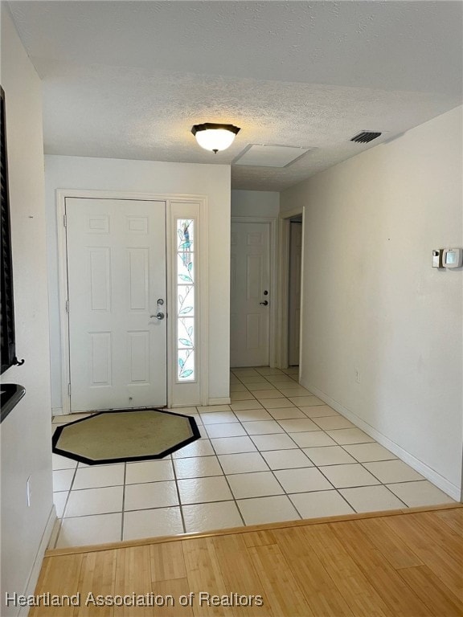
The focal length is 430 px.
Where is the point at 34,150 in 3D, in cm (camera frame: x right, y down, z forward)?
(-93, -75, 203)

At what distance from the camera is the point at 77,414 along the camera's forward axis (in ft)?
13.2

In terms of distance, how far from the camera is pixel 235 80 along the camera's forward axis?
85.5 inches

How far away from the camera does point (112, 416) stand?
3.98 m

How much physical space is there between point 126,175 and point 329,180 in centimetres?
195

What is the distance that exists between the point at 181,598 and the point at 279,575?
448 millimetres

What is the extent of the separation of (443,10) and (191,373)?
3.41 metres

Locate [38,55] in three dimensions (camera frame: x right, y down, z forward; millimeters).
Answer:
(-846, -1115, 1891)

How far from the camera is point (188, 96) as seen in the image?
2385mm

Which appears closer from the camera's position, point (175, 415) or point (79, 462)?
point (79, 462)

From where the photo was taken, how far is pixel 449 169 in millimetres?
2607

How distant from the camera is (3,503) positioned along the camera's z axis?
1473mm

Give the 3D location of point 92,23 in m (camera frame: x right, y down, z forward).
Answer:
(-0.53, -1.08, 1.63)

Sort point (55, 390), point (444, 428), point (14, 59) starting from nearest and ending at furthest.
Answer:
point (14, 59), point (444, 428), point (55, 390)

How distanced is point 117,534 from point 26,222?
5.32 feet

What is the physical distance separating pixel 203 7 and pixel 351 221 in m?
2.60

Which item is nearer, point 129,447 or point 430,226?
point 430,226

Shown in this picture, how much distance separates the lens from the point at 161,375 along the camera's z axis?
13.8ft

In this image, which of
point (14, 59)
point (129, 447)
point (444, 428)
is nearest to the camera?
point (14, 59)

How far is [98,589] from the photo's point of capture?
1.86 metres

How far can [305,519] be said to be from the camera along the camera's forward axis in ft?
7.77

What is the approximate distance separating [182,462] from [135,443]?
20.1 inches

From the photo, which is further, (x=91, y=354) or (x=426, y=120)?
(x=91, y=354)
